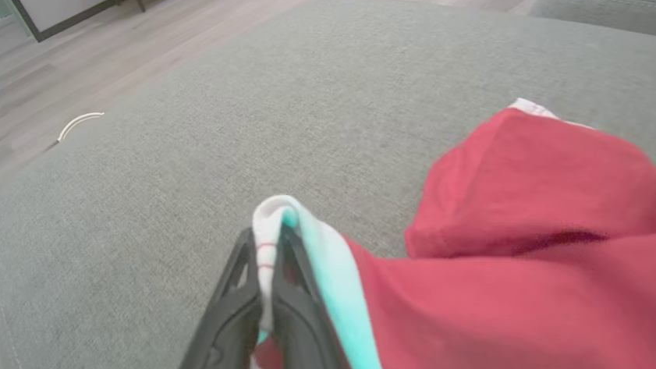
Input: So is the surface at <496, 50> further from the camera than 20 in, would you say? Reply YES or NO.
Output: NO.
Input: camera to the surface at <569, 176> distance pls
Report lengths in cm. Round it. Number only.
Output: 14
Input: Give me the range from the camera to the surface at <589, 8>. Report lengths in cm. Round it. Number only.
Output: 47
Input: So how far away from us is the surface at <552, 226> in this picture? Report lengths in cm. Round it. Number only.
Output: 13
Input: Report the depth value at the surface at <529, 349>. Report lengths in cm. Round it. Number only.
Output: 11
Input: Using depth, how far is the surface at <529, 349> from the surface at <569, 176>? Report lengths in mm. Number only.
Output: 64
